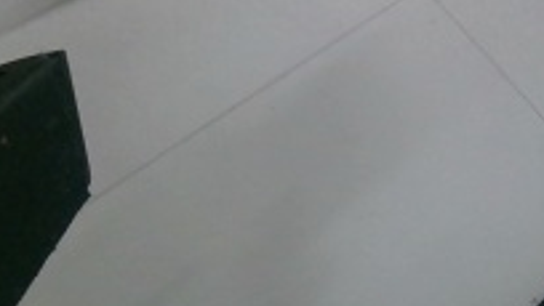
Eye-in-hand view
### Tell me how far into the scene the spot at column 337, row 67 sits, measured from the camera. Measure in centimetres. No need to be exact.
The spot at column 337, row 67 sits about 19 cm away.

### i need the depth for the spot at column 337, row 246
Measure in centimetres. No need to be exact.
Roughly 17 cm from the viewpoint.

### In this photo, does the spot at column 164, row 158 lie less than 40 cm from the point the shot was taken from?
yes

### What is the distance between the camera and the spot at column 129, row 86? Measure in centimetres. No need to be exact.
Roughly 18 cm from the viewpoint.

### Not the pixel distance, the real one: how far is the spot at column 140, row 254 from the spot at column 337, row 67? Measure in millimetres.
Around 87 mm, point to point.

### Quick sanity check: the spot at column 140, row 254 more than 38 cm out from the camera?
no

